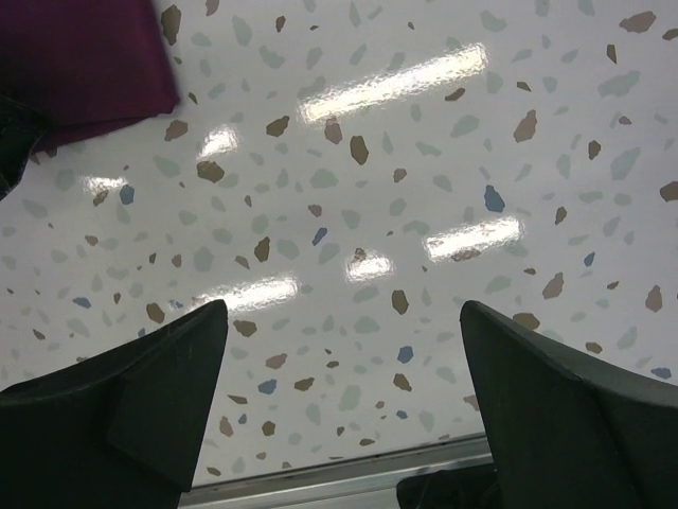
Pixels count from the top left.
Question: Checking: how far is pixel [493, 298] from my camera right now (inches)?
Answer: 12.6 inches

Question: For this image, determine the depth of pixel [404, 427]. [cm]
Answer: 35.9 centimetres

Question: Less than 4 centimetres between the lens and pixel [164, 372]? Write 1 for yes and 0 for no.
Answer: 0

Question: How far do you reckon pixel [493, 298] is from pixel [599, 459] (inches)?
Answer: 10.3 inches

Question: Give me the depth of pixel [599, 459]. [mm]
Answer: 69 millimetres

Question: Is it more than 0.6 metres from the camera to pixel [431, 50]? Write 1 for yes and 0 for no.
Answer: 0

